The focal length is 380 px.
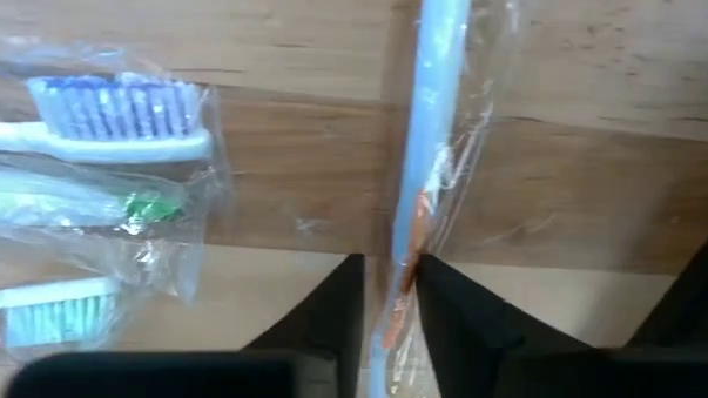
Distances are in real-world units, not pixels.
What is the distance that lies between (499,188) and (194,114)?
0.068 metres

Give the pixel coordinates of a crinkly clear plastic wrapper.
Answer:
(429,167)

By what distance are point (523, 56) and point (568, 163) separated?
30 mm

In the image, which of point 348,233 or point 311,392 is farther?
point 348,233

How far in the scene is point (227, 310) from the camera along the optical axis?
0.346 feet

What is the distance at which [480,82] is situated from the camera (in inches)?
2.95

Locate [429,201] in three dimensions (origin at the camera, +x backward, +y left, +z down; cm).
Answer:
(-8.7, -1.7, 0.1)

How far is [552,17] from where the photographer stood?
2.83 inches

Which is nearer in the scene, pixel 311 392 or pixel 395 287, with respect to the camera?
pixel 311 392

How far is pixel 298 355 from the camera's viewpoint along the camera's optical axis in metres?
0.035

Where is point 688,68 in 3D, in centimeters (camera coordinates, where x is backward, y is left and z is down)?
(-7.9, -7.1, -2.8)

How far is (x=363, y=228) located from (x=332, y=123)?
2.8cm

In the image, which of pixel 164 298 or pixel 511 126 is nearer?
pixel 511 126

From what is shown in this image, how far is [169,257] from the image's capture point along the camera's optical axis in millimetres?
94

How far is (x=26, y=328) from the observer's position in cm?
10.1

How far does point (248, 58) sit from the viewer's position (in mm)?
74

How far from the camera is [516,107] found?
0.079 metres

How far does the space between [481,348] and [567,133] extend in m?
0.053
